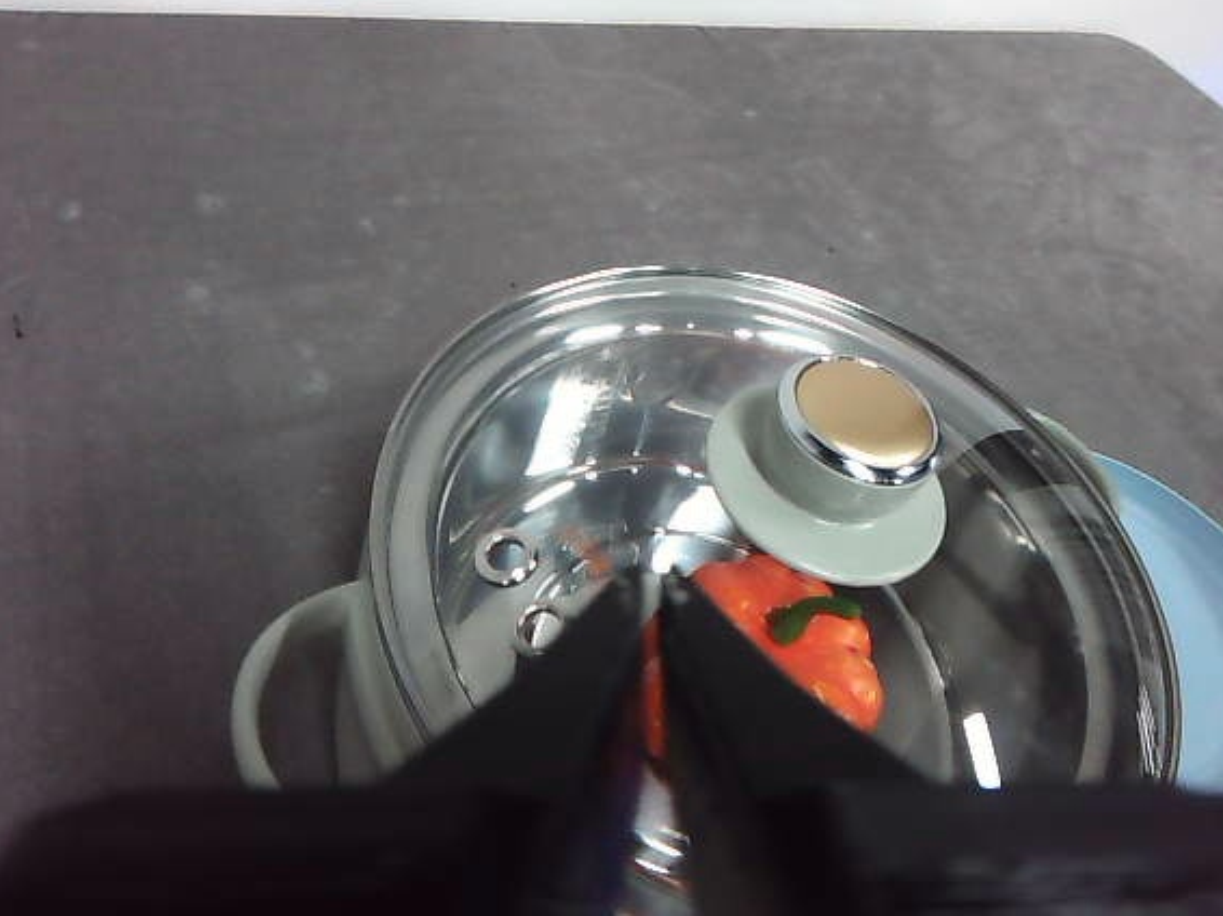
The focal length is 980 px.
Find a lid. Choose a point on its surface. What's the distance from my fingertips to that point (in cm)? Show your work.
Where the fingertips would meet: pixel (650, 597), depth: about 13.3 cm
Lid: pixel (545, 456), depth: about 32.5 cm
Forward = object depth - fingertip depth = 32.5 - 13.3 = 19.2 cm
Right of the fingertips: about -3.5 cm
Down from the fingertips: about -0.8 cm
Distance = sqrt(forward^2 + right^2 + down^2) = sqrt(19.2^2 + (-3.5)^2 + (-0.8)^2) = 19.5 cm
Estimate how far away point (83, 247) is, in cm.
49.6
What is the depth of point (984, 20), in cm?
98.8
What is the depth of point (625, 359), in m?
0.346
